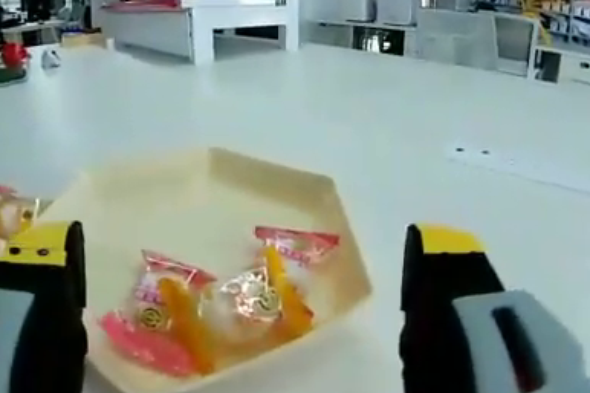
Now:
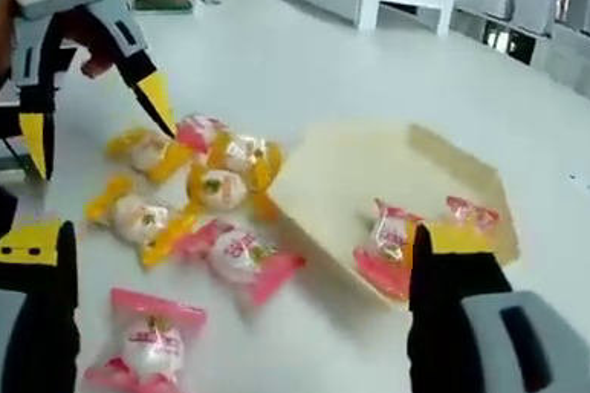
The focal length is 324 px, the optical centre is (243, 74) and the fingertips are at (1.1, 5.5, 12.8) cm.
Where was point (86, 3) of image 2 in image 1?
out of view
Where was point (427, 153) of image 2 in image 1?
[234, 179]
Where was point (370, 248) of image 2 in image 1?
[130, 314]
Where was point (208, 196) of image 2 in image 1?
out of view
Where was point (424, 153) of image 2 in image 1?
[229, 180]
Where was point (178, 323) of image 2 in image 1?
out of view
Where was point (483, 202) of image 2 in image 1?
[315, 224]
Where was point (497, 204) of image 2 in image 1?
[336, 222]
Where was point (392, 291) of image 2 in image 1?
[159, 369]
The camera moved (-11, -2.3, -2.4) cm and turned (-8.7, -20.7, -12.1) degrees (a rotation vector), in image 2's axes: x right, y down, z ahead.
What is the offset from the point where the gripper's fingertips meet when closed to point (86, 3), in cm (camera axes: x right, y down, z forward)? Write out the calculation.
Same point in image 1: out of view, so can't triangulate
Depth by eye ≈ 23.2 cm
Right of the camera ≈ -12.5 cm
Down from the camera ≈ -5.6 cm
Offset = (right, down, depth) − fingertips = (-12.5, -5.6, 23.2) − (1.1, 5.5, 12.8) = (-13.6, -11.1, 10.4) cm
Between the fingers? no
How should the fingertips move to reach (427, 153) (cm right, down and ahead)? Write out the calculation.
Same point in image 1: (234, 179)
Lens distortion: too large to triangulate
Depth by eye ≈ 28.0 cm
Right of the camera ≈ 18.4 cm
Down from the camera ≈ 7.9 cm
Offset = (right, down, depth) − fingertips = (18.4, 7.9, 28.0) − (1.1, 5.5, 12.8) = (17.3, 2.4, 15.2) cm
Between the fingers? no
